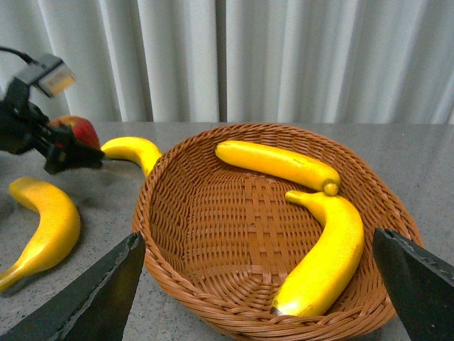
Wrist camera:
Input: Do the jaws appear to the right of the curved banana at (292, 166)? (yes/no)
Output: No
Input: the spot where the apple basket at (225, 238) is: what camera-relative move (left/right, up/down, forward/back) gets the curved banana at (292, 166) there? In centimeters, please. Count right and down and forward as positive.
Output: [-8.8, +7.9, -6.7]
